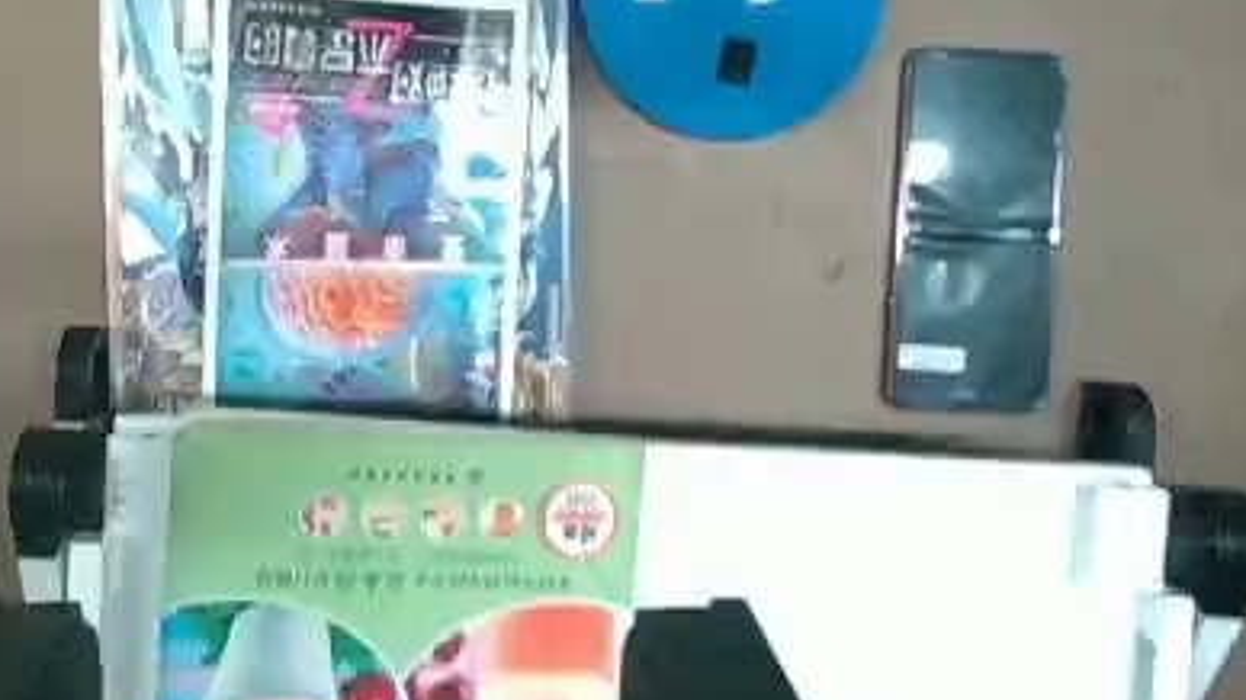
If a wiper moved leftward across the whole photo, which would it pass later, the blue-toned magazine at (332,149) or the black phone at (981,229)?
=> The blue-toned magazine
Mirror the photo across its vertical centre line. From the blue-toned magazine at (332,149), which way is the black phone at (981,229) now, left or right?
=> Left
